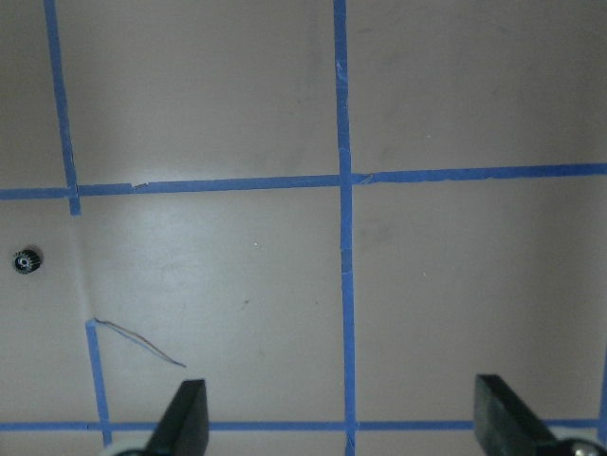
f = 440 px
Query: Is the tool tip left of the small black toothed bearing gear at (26, 260)? Answer yes or no.
Result: no
Query: Looking down the gripper's axis, how far ahead of the tips is the small black toothed bearing gear at (26, 260)?
Result: 24.9 cm
